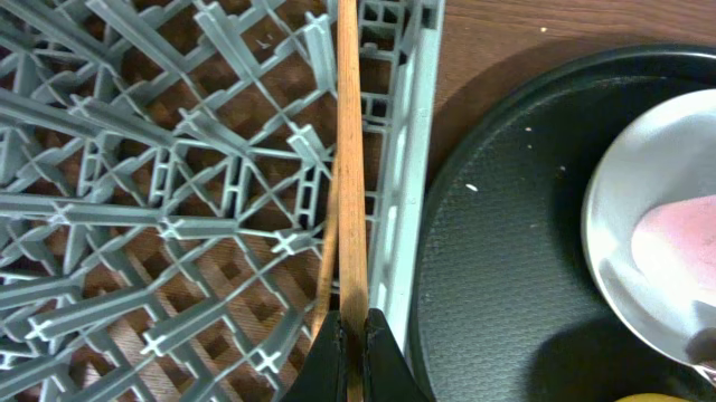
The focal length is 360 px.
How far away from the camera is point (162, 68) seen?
263 mm

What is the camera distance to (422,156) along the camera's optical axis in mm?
160

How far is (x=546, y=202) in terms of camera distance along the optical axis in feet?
0.85

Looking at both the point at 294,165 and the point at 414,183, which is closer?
the point at 414,183

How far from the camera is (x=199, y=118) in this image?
0.576 feet

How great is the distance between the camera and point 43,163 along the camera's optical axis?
0.794 ft

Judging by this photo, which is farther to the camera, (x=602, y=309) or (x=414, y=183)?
(x=602, y=309)

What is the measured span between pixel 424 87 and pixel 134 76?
222 millimetres

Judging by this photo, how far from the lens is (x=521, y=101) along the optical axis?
0.25m

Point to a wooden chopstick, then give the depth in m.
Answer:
(348, 168), 0.093 m

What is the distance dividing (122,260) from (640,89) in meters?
0.39

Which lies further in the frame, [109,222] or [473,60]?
[473,60]

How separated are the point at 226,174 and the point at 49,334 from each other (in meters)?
0.12

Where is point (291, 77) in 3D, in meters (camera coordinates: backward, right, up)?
(-0.260, -0.049, 0.089)

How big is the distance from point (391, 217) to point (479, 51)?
161mm

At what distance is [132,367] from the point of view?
24.2 centimetres

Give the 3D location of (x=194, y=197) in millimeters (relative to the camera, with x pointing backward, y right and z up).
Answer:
(-251, -114, 3)

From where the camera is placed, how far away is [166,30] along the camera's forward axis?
26.2cm
